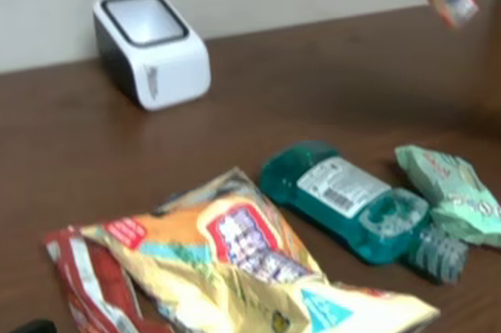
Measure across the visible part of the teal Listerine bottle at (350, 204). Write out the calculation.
Physical size ~ 17.1 cm
Opposite edges: (271, 160), (462, 268)
Size in pixels = sqrt((462 - 271)**2 + (268 - 160)**2) = 219 px
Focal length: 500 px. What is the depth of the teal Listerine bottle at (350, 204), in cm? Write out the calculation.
Distance = focal length * physical size / size in pixels = 500 * 17.1 / 219 = 39.0 cm
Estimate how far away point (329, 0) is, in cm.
79.2
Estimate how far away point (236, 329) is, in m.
0.301
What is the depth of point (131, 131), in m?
0.499
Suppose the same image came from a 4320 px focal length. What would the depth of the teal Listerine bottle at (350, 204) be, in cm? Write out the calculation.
Distance = focal length * physical size / size in pixels = 4320 * 17.1 / 219 = 337.3 cm
